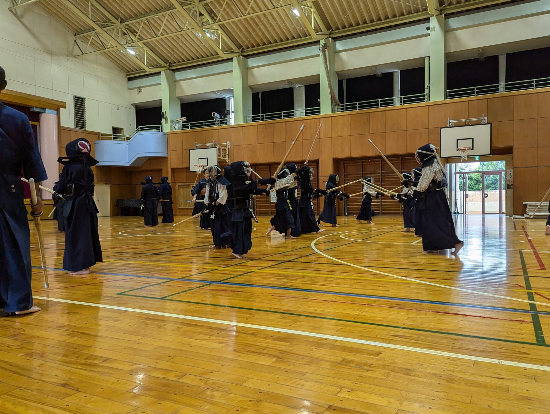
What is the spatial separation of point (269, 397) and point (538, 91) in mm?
17824

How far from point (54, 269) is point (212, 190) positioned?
2556mm

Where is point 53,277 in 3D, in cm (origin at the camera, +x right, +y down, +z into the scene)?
(-274, 88, 504)

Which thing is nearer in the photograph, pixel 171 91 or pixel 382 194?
pixel 382 194

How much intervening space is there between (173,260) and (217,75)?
18.3m

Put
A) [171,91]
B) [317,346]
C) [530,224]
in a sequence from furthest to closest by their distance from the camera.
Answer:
[171,91] → [530,224] → [317,346]

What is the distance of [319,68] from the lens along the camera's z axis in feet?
64.9

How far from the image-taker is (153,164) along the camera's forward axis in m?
24.5

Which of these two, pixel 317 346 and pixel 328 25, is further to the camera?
pixel 328 25

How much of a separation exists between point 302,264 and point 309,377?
353 centimetres

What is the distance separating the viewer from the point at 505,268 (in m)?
4.85

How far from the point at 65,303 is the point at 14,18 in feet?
71.5

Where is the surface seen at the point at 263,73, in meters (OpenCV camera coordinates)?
(-0.58, -7.10, 21.29)

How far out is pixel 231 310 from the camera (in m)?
3.33

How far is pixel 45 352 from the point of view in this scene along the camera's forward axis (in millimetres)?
2472

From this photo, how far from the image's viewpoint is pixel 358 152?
61.0 feet

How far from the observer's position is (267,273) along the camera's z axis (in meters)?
4.97

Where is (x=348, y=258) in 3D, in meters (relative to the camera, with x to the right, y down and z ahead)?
(1.10, 0.77, 5.95)

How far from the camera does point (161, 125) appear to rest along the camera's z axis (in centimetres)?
2532

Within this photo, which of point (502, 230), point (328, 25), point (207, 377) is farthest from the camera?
point (328, 25)

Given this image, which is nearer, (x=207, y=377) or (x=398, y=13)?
(x=207, y=377)

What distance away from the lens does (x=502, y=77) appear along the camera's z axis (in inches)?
681

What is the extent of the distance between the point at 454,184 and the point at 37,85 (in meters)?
21.5
